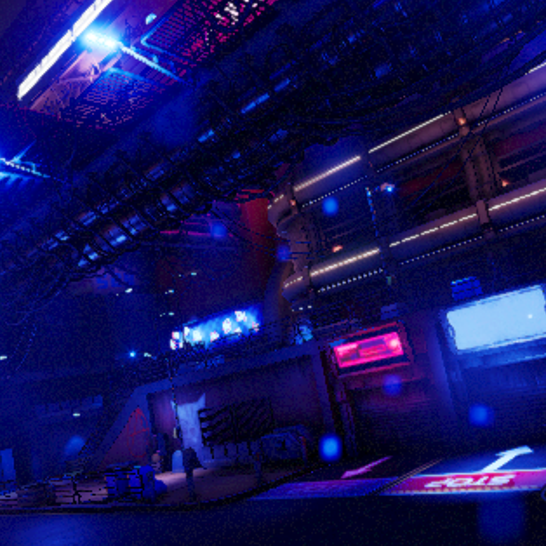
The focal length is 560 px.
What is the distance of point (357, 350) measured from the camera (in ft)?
67.8

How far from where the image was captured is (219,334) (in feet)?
151

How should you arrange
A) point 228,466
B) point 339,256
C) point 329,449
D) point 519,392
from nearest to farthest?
1. point 519,392
2. point 329,449
3. point 228,466
4. point 339,256

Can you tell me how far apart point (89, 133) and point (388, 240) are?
1364 cm

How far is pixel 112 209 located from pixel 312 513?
14.5 metres

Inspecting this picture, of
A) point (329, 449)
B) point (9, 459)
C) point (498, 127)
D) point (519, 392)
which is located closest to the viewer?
point (519, 392)

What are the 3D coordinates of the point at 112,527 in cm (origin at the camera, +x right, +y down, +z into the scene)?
(-505, 819, 1787)

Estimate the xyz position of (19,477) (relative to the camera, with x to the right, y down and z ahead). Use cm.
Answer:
(-1783, 1477, 4098)

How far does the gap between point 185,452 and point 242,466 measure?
425cm

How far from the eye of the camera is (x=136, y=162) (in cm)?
2031

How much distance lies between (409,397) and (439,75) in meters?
11.6

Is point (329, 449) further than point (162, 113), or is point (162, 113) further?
point (329, 449)

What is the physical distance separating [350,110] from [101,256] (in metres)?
14.4

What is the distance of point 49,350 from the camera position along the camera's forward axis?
44.3m

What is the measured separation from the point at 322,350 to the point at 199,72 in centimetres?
1109

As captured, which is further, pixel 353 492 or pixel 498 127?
pixel 498 127

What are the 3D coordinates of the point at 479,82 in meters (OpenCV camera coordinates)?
(9.23, -8.36, 24.44)

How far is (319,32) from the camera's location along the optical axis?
15416mm

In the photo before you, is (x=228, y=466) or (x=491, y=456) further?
(x=228, y=466)

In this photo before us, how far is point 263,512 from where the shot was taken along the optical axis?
49.7 ft

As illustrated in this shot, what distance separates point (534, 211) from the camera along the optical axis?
847 inches

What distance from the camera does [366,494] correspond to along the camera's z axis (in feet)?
47.3

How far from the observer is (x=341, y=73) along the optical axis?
15.9 meters
